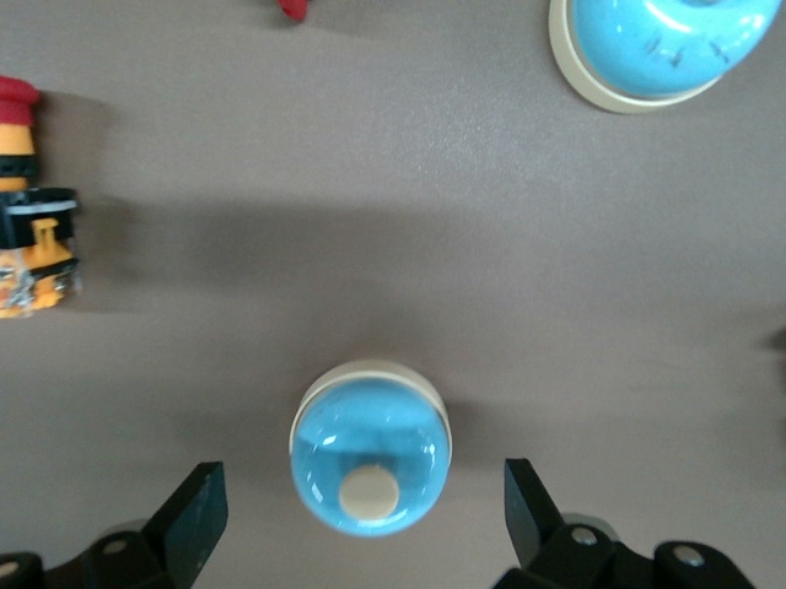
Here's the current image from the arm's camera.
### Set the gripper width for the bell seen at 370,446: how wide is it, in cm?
5.9 cm

